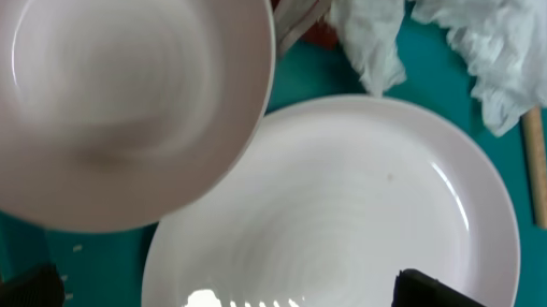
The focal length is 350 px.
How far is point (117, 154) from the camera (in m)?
0.151
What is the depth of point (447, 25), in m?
0.159
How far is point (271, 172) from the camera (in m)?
0.169
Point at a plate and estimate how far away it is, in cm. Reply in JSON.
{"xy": [360, 195], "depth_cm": 18.0}
